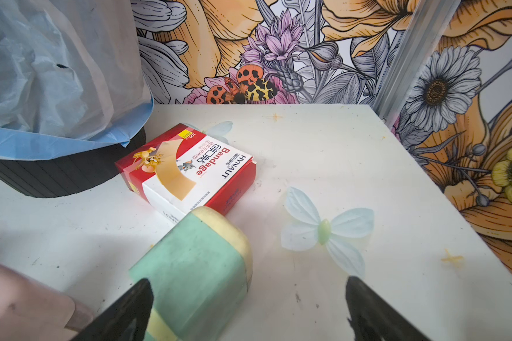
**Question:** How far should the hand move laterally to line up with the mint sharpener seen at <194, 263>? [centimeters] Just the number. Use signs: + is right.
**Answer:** -3.2

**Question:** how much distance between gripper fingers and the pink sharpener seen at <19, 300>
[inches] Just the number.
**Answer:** 5.1

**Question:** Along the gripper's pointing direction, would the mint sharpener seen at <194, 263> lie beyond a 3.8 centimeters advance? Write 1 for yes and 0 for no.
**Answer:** 0

